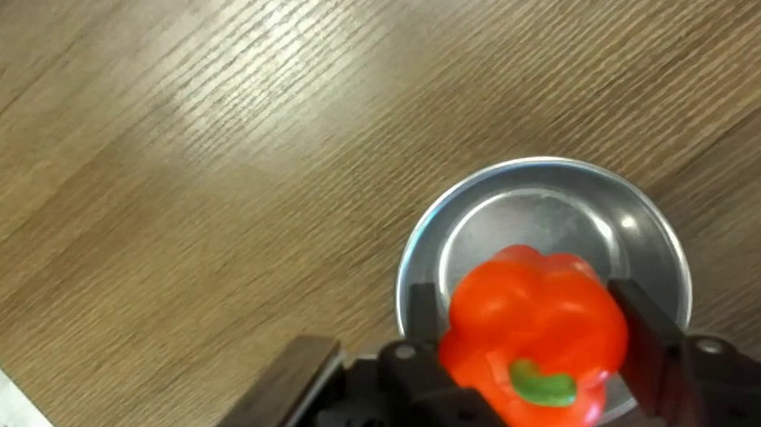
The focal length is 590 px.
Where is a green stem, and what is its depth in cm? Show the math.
Pixel: (544, 388)
Edges: (509, 374), (575, 398)
Apparent size = √((575 − 509)² + (398 − 374)²) = 70 px
Physical size ≈ 1.6 cm
Depth = focal length × physical size ÷ apparent size = 590 × 1.6 ÷ 70 = 13.5 cm
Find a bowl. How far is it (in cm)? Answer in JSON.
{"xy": [544, 211], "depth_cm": 28.2}
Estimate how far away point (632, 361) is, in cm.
15.0
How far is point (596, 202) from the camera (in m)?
0.272
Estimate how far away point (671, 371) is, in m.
0.129
